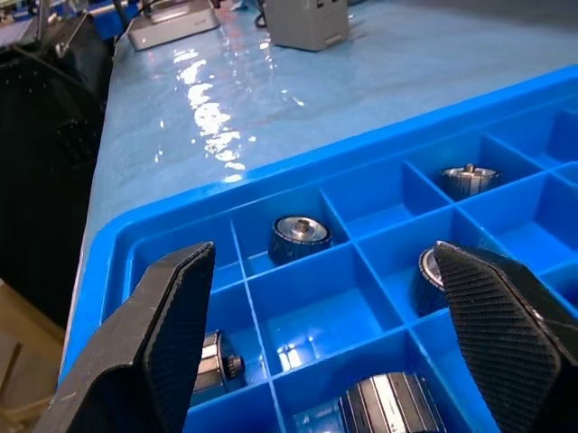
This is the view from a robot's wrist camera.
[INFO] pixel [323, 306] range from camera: 18.4 cm
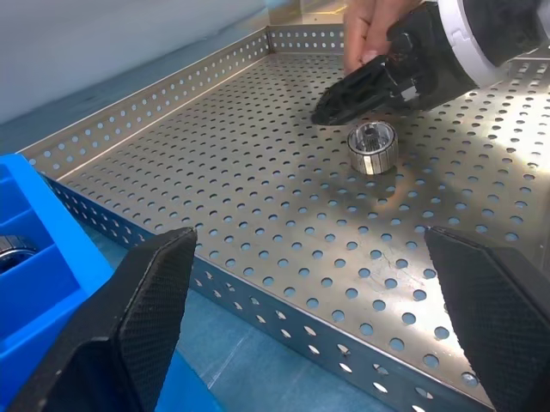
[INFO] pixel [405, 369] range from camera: 11.8 cm
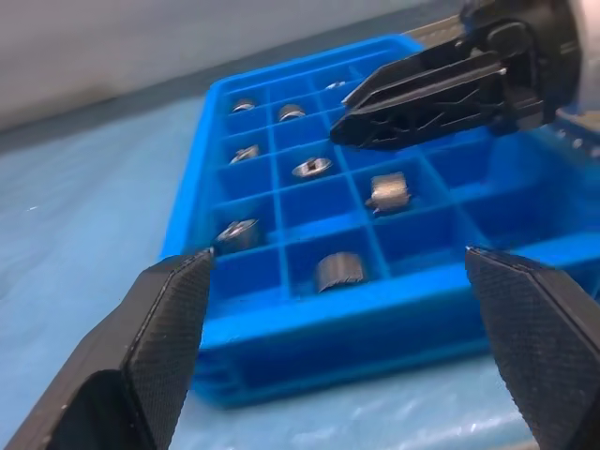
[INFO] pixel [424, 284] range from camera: 14.3 cm
